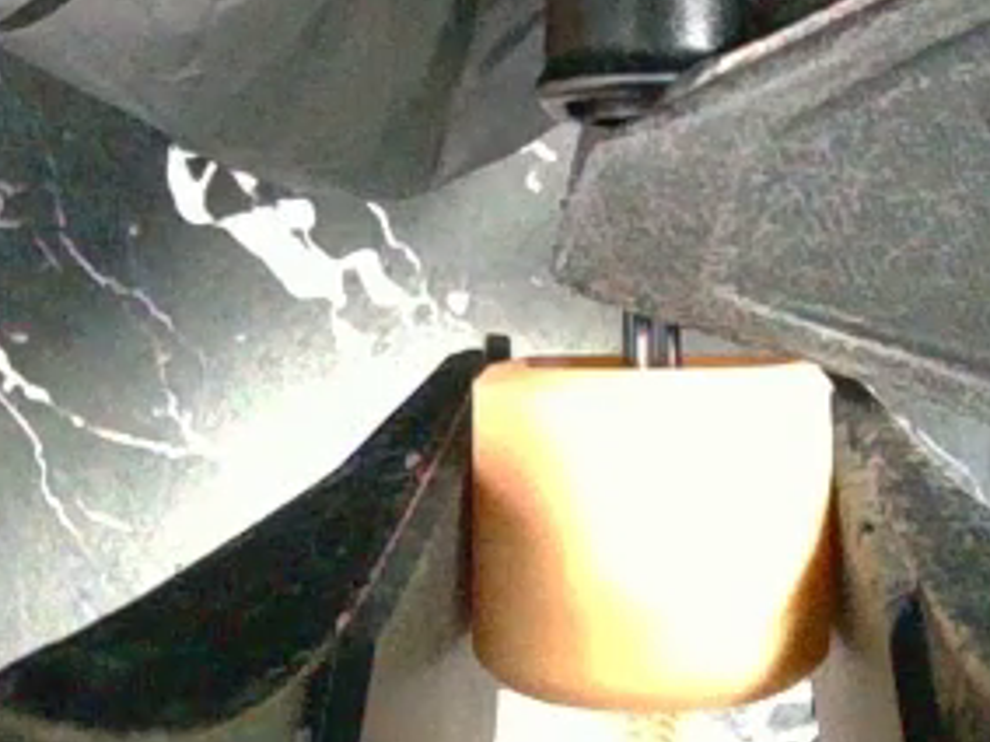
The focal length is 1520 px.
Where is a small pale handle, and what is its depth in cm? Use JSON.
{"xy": [645, 495], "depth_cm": 10.6}
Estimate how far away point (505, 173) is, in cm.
37.1
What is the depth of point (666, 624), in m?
0.100
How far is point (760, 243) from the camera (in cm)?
12.0
